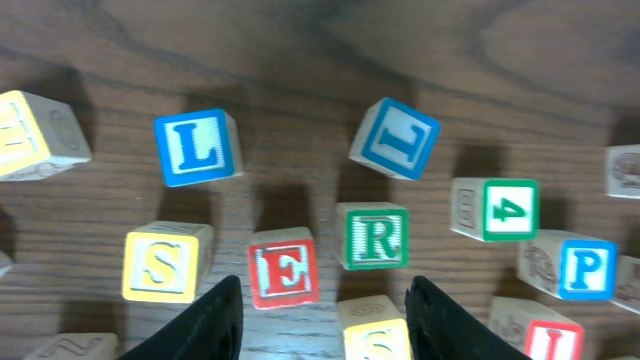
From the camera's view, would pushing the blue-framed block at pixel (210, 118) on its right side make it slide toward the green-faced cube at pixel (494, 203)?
no
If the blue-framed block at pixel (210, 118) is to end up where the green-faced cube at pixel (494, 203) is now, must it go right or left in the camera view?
right
